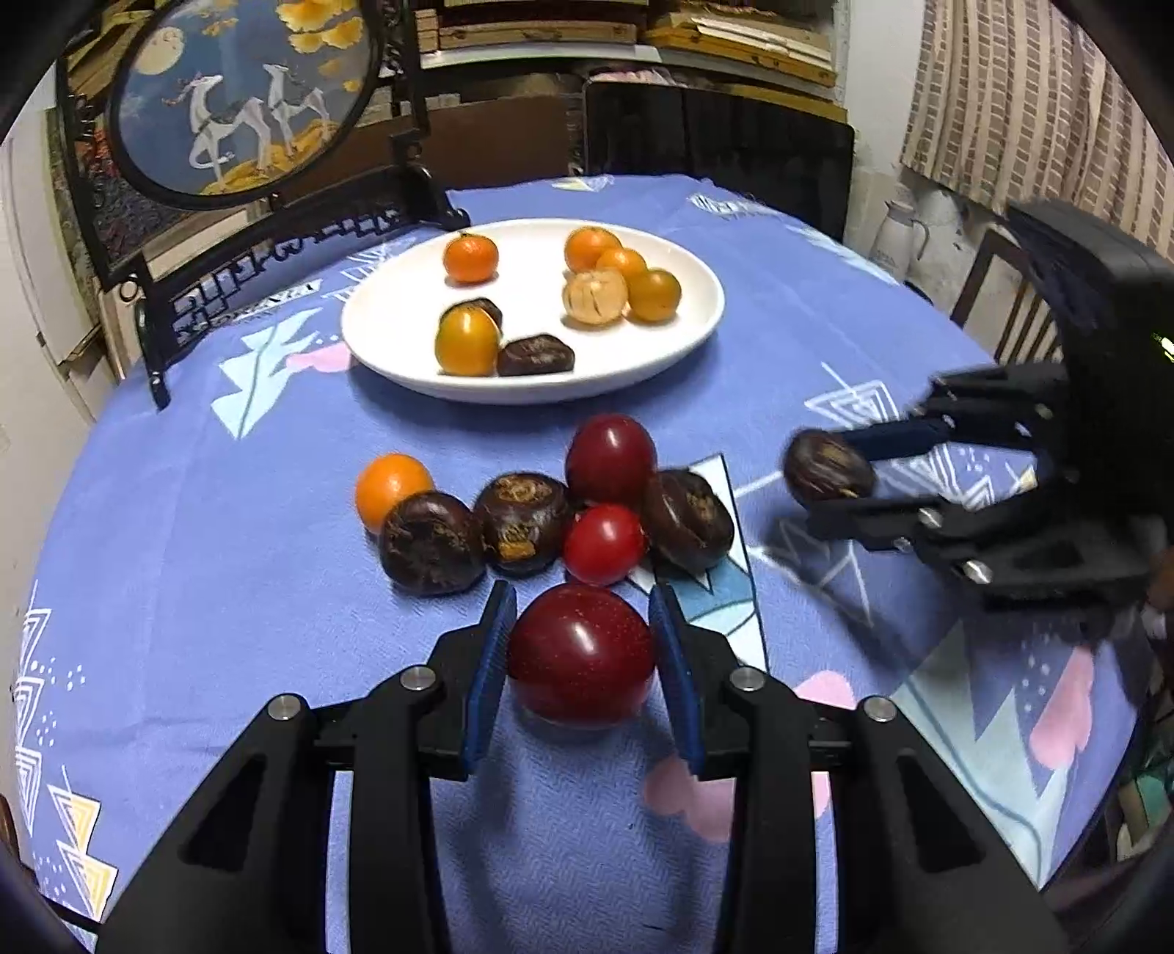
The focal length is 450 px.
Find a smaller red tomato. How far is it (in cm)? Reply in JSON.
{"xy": [605, 544], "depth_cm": 15.8}
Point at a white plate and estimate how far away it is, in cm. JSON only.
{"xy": [393, 312], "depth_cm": 28.7}
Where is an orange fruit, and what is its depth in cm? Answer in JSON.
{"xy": [389, 478], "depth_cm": 17.0}
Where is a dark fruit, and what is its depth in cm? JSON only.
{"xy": [580, 647], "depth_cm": 9.9}
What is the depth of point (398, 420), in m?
0.23
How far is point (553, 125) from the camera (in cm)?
92.0
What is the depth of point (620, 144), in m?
2.19
